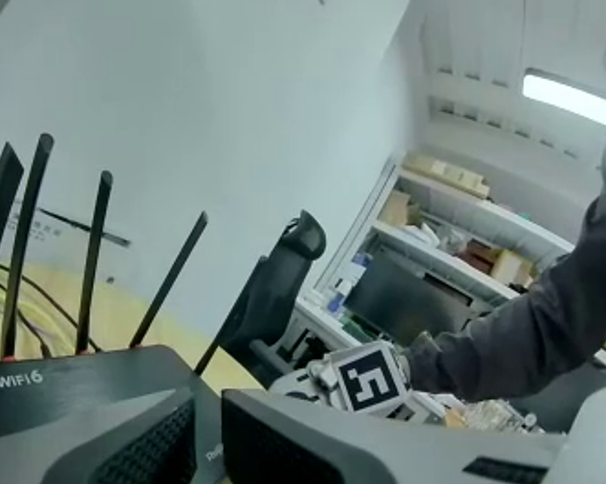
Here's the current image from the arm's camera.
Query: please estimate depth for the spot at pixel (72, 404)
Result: Somewhere near 146 millimeters.
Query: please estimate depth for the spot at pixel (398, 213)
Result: Somewhere near 2027 millimeters.
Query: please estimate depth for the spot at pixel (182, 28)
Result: Somewhere near 411 millimeters.
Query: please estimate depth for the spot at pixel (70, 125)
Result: Somewhere near 326 millimeters.
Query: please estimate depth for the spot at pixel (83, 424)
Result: Somewhere near 55 millimeters.
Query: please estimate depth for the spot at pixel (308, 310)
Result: Somewhere near 1442 millimeters.
